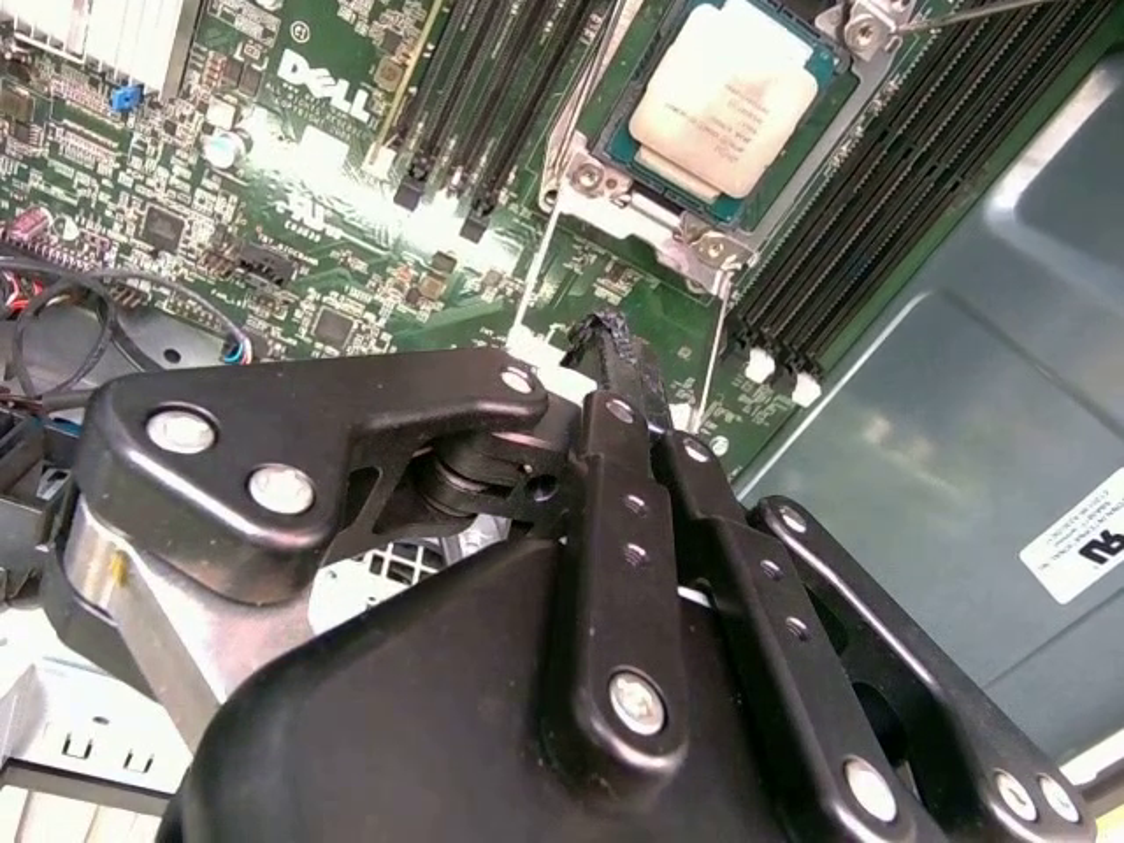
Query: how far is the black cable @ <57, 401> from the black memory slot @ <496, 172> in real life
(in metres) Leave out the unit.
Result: 0.163
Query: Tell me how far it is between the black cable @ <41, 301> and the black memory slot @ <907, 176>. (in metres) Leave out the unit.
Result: 0.277
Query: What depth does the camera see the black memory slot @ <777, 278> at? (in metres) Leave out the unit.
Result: 0.230
